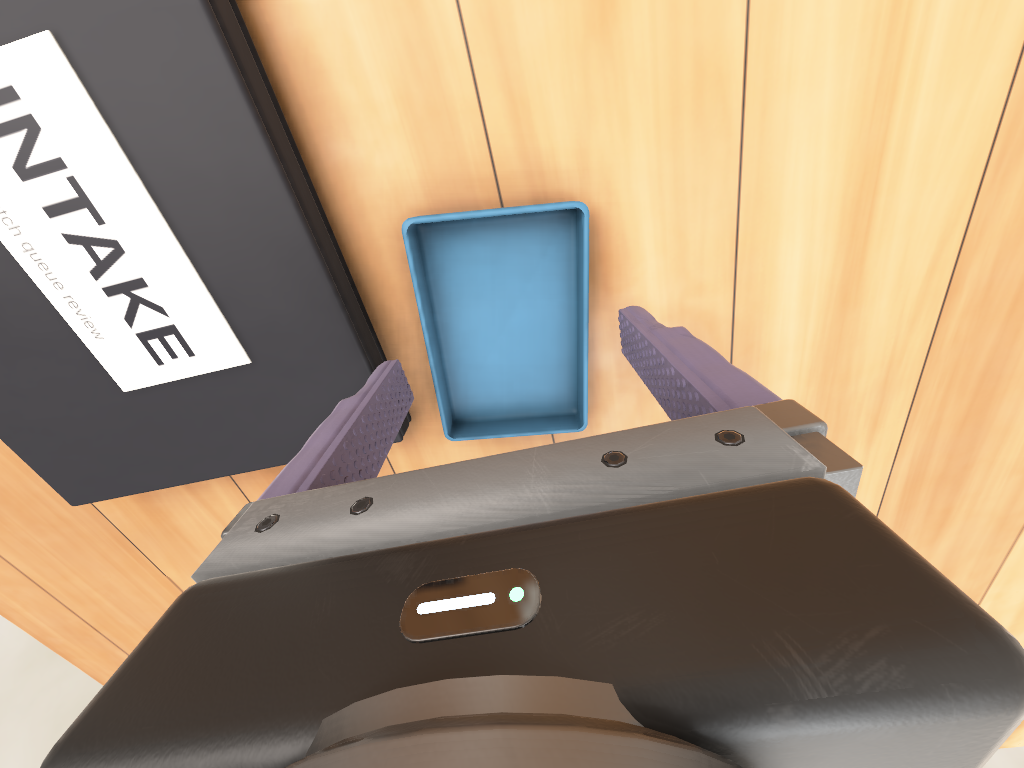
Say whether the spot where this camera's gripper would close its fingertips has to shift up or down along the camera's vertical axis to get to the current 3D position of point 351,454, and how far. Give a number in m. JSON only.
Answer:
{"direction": "down", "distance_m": 0.038}

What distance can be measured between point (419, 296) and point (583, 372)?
9.9 centimetres

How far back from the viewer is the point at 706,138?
6.94 inches

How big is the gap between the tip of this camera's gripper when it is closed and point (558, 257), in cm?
6.2

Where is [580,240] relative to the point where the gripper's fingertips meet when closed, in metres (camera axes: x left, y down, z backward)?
(-0.035, -0.058, 0.001)

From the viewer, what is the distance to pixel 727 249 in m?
0.199

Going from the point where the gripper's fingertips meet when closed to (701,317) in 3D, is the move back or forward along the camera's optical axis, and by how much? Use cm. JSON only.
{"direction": "forward", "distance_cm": 3.2}

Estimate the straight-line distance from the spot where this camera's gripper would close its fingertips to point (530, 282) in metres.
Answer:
0.048

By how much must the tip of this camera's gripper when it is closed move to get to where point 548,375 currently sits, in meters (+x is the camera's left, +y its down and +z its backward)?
(-0.024, 0.009, -0.045)

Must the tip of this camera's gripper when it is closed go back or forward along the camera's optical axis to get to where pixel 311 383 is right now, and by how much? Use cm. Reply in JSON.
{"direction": "forward", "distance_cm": 2.0}

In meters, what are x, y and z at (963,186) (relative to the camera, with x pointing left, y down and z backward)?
(-0.231, -0.101, -0.186)

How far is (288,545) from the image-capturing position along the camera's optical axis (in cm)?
6.8

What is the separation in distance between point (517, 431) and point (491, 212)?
126 mm

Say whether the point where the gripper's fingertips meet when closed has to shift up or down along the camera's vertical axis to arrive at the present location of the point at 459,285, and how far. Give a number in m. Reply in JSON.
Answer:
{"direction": "up", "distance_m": 0.041}

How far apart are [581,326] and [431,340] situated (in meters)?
0.084

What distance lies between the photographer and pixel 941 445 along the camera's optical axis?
0.261m

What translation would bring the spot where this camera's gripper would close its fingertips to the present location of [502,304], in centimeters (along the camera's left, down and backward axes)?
(0.5, -3.2, -2.5)

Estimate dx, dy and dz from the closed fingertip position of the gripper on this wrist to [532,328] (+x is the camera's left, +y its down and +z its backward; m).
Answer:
(-0.013, -0.019, -0.031)

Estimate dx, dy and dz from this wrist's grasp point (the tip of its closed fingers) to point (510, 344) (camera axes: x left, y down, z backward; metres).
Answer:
(0.000, -0.010, -0.036)

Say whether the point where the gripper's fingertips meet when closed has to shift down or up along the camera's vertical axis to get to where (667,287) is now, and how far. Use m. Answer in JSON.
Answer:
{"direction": "up", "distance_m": 0.041}
